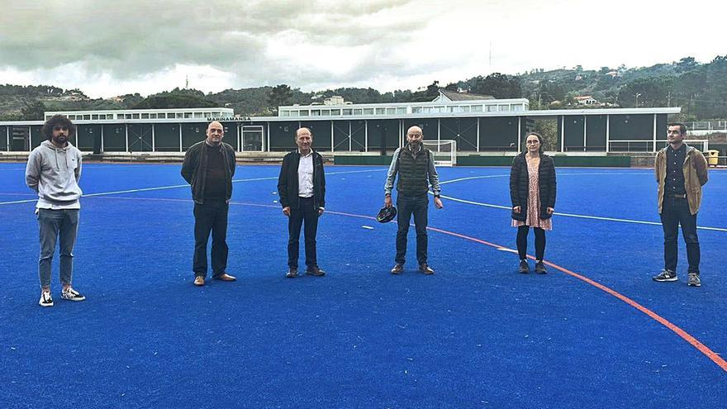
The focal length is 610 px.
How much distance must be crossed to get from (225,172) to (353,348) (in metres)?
3.23

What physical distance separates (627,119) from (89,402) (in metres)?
48.9

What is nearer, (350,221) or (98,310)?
(98,310)

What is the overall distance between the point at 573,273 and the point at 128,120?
56665 mm

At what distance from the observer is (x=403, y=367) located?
4488 millimetres

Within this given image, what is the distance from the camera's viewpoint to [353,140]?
53906 millimetres

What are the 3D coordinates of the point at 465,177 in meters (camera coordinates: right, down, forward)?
(5.06, -1.35, 30.20)

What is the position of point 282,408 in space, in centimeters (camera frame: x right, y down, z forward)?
(-50, 127, 379)

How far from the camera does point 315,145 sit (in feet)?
179

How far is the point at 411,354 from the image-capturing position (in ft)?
15.7

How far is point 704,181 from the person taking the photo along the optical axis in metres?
7.16

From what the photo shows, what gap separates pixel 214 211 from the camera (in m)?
7.25

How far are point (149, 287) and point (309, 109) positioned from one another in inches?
1999

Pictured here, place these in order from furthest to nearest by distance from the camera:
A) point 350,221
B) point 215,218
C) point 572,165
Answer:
point 572,165 > point 350,221 > point 215,218

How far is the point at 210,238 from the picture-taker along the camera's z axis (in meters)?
10.2

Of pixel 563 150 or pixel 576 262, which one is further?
pixel 563 150

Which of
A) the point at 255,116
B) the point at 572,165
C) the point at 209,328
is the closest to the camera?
the point at 209,328

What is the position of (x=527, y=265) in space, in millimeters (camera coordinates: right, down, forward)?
(2099, 783, 7789)

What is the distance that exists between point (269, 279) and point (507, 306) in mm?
2869

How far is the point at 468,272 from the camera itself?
25.5 feet

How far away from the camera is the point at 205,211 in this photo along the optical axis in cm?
720

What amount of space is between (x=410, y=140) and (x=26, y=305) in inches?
185

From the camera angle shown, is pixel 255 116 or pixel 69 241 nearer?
pixel 69 241
